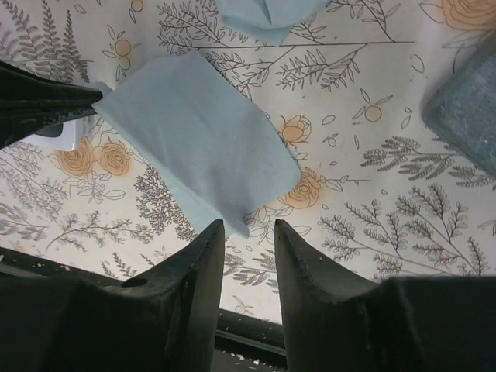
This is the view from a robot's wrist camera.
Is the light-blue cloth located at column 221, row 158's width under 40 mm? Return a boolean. false
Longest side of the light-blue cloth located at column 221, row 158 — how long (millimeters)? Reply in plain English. The actual length of the light-blue cloth located at column 221, row 158 is close to 118 mm.
